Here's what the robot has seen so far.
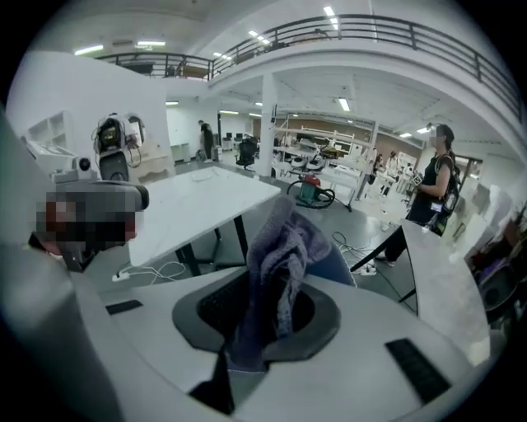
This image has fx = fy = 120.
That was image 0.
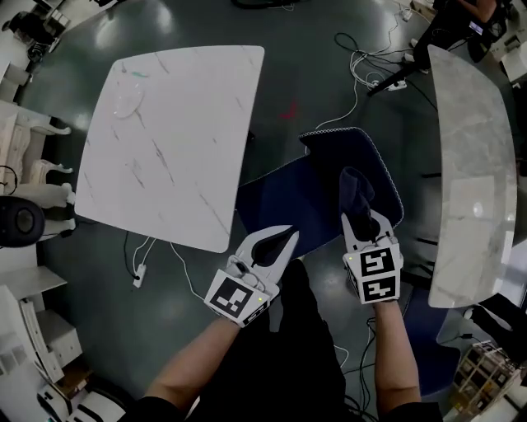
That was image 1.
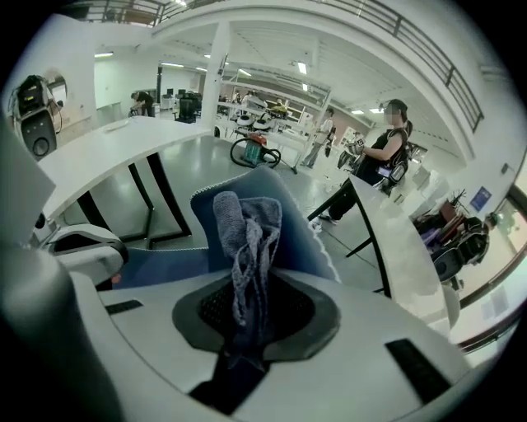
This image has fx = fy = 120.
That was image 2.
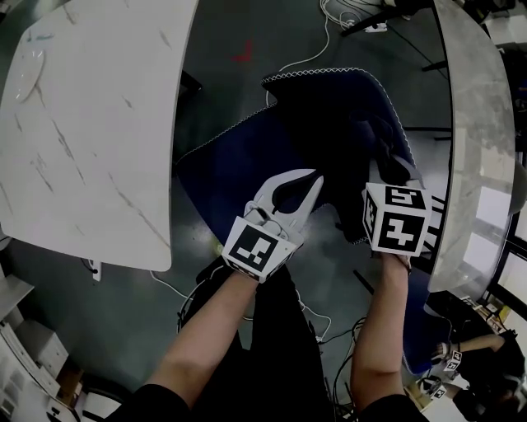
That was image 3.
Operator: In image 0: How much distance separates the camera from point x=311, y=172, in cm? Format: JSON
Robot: {"estimate_cm": 240}
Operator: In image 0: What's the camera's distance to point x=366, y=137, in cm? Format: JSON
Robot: {"estimate_cm": 157}
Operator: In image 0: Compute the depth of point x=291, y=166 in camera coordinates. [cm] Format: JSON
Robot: {"estimate_cm": 282}
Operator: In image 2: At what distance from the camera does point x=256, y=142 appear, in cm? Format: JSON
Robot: {"estimate_cm": 169}
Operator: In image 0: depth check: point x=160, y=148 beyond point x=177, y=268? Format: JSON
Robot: {"estimate": true}
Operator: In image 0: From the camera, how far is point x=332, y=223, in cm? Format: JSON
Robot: {"estimate_cm": 167}
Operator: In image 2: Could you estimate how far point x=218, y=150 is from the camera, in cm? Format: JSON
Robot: {"estimate_cm": 208}
